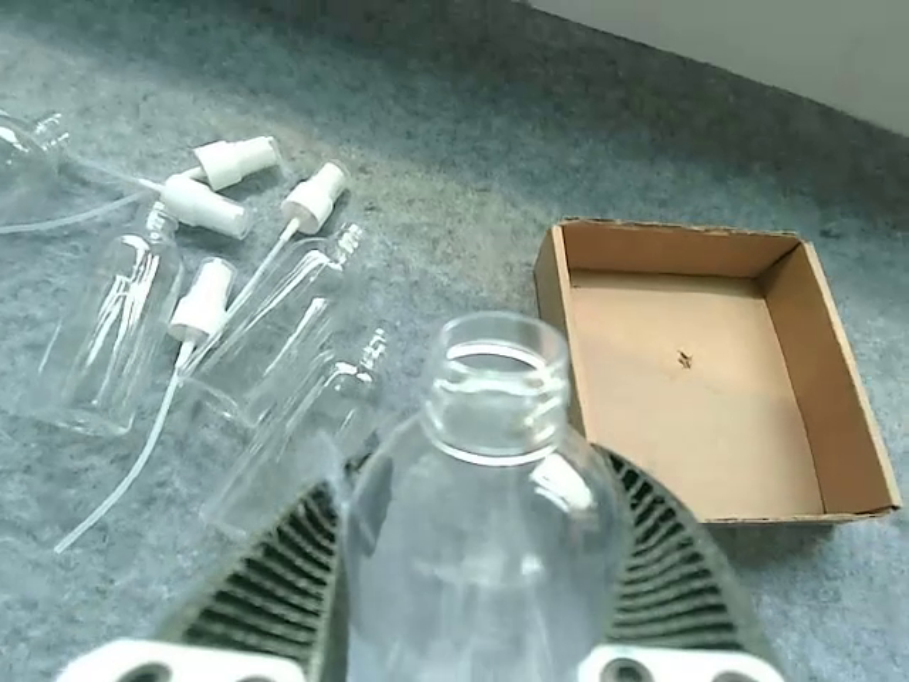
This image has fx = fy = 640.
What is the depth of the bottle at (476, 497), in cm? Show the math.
Real size ≈ 4.4 cm
Edges: (352, 497), (617, 497)
Apparent size = 617 - 352 = 265 px
Distance from the camera = focal length * real size / apparent size = 640 * 4.4 / 265 = 10.6 cm
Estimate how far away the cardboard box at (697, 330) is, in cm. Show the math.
Real size ≈ 15.6 cm
Edges: (666, 225), (755, 522)
Apparent size = sqrt((755 - 666)^2 + (522 - 225)^2) = 310 px
Distance from the camera = focal length * real size / apparent size = 640 * 15.6 / 310 = 32.2 cm
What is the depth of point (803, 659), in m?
0.290
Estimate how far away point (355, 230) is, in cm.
34.3
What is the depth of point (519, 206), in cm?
37.1
